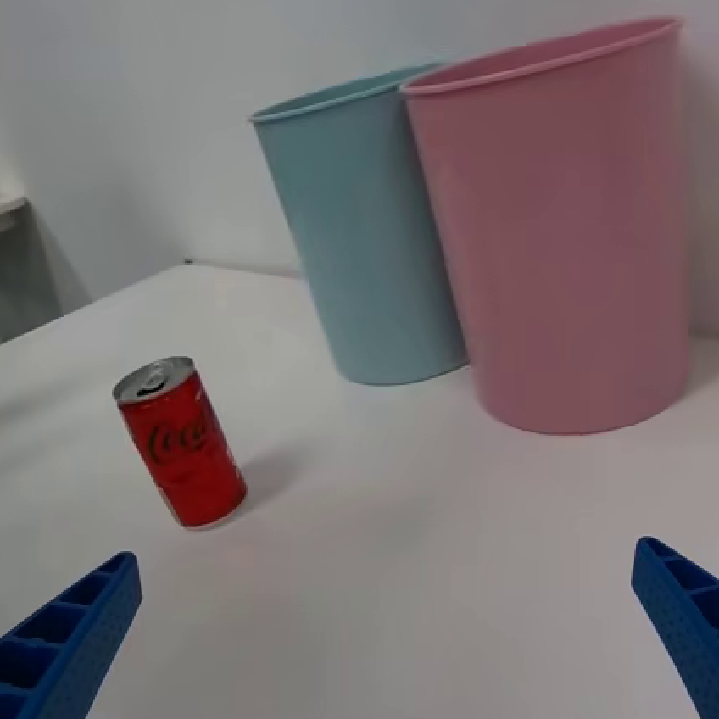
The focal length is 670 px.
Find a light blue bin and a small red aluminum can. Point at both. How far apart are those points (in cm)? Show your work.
Light blue bin: pixel (351, 189), depth ≈ 46.8 cm
Small red aluminum can: pixel (170, 418), depth ≈ 39.7 cm
Offset across the image ≈ 18.8 cm
Depth offset = 46.8 - 39.7 = 7.1 cm
Distance = √(offset across the image² + depth offset²) = √(18.8² + 7.1²) = 20.1 cm
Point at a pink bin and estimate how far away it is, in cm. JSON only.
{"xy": [560, 214], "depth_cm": 36.1}
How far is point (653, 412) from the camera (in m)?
0.424
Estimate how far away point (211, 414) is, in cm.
42.0
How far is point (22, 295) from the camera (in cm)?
215.6
